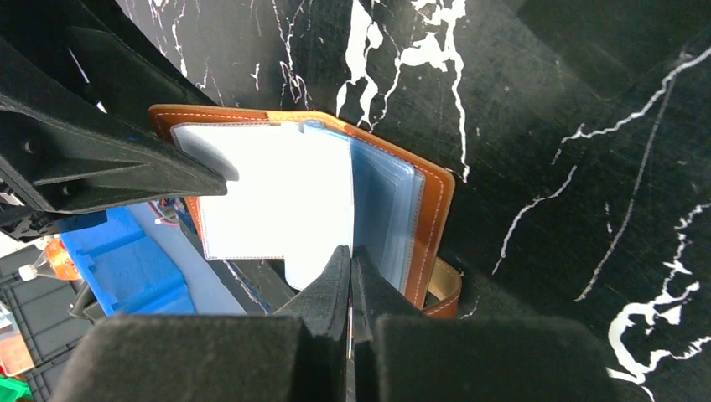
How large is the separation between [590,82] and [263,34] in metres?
0.152

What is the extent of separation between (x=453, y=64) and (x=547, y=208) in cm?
5.6

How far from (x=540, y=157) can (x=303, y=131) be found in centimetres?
11.0

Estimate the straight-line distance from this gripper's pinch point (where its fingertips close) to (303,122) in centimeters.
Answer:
7.2

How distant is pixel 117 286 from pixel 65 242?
148mm

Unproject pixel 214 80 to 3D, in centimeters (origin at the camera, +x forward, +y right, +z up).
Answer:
(24.3, -9.5, 8.3)

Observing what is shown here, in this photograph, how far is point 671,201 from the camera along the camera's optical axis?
0.304ft

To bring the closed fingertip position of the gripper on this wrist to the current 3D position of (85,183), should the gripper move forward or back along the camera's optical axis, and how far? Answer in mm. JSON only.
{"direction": "forward", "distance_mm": 28}

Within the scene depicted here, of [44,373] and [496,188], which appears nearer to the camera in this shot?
[496,188]

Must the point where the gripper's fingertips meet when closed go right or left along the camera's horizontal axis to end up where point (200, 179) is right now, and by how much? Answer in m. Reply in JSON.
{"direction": "left", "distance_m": 0.074}

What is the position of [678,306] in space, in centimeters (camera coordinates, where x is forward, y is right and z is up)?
(10.1, 9.1, -2.9)

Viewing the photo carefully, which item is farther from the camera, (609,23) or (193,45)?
(193,45)

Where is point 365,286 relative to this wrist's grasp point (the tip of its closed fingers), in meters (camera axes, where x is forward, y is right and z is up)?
(-0.052, 0.004, -0.003)

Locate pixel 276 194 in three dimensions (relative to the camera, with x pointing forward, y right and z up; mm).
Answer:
(196, -43, 5)

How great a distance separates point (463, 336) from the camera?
33 mm

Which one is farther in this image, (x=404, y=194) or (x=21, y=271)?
(x=21, y=271)

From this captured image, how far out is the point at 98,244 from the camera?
60.3 cm

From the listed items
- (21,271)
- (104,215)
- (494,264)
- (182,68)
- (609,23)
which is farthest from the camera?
(21,271)

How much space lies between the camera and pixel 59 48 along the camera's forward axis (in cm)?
16.2

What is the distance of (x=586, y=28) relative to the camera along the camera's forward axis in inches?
3.58

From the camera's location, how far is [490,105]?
4.59 inches

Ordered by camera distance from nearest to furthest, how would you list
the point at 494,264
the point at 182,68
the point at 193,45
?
the point at 494,264 → the point at 193,45 → the point at 182,68

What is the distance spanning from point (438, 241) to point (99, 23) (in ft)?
0.575

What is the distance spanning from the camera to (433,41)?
0.122 m

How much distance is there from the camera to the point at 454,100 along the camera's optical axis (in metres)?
0.125

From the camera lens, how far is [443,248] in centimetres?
15.6
